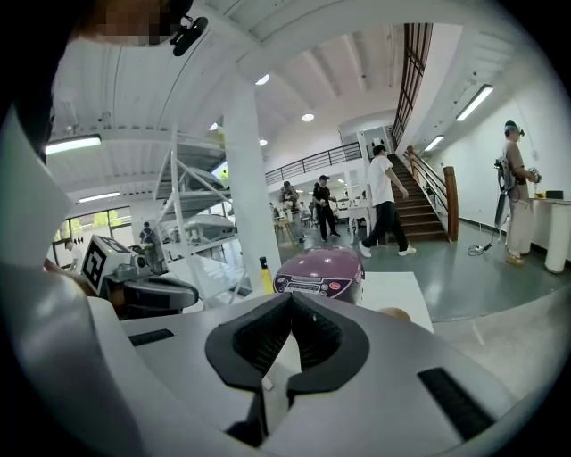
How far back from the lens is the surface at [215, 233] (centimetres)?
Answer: 105.8
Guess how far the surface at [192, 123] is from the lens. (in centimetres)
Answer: 146.3
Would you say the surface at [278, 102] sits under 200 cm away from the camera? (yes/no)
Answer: no
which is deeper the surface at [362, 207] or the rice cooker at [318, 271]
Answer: surface at [362, 207]
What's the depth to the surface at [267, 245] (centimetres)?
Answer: 116.3
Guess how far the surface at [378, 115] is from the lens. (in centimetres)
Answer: 471.9
